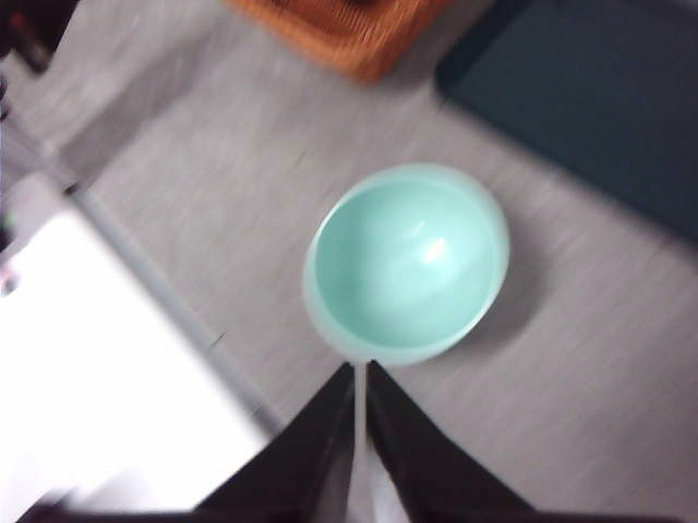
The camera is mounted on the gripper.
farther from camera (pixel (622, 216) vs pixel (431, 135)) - Pixel (431, 135)
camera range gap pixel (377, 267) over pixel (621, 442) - 69 mm
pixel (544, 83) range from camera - 373 mm
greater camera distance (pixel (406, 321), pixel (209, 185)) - Pixel (209, 185)
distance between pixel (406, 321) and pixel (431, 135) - 155 mm
